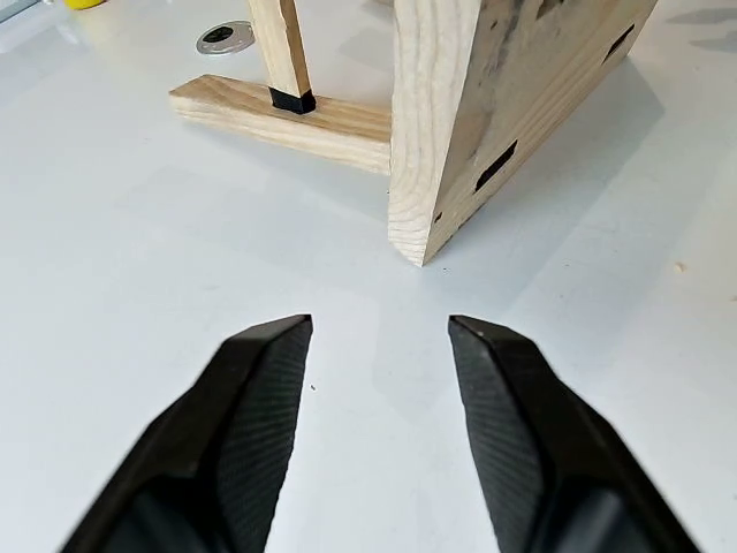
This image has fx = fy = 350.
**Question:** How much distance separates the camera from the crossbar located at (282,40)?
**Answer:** 19.1 cm.

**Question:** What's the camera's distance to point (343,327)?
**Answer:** 17.1 cm.

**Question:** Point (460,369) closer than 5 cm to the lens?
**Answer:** No.

